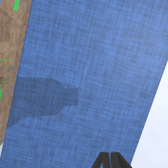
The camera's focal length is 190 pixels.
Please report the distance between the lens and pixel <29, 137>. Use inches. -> 12.3
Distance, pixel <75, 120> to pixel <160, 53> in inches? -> 6.3
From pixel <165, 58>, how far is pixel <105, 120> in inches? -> 5.0
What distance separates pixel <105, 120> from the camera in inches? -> 11.7
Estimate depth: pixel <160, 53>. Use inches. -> 10.7
